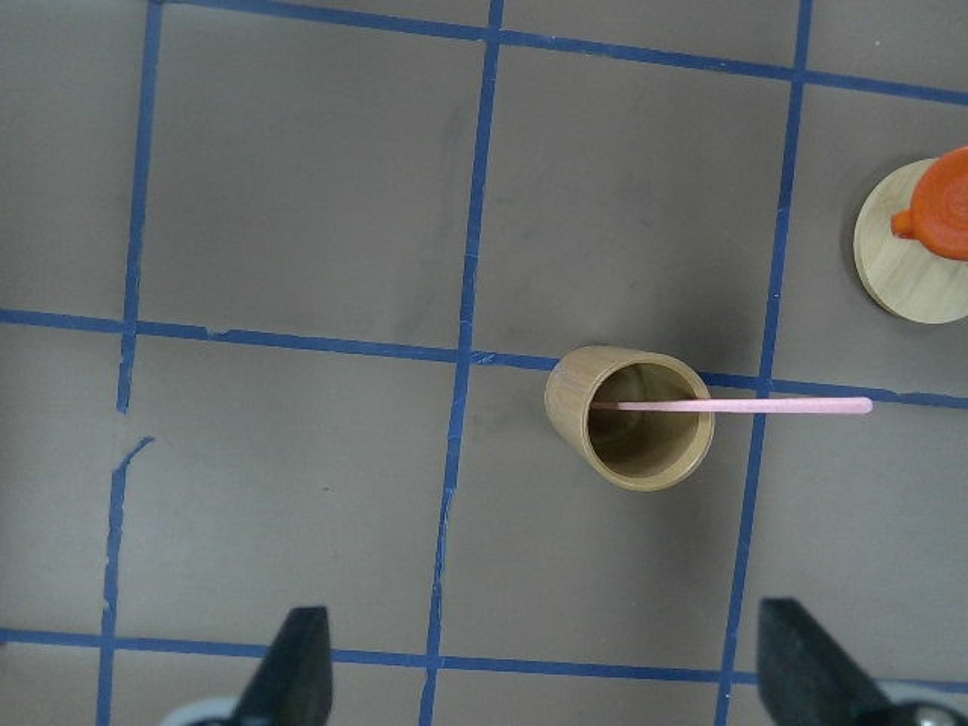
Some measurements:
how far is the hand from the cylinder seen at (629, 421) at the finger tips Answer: 15.1 inches.
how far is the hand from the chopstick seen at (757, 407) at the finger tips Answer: 10.3 inches.
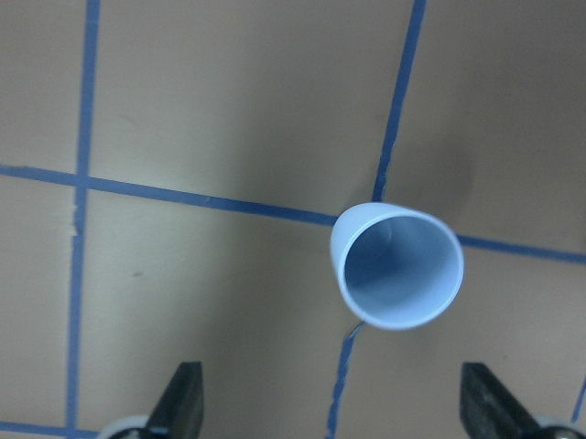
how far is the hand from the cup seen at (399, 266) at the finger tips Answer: 9.0 inches.
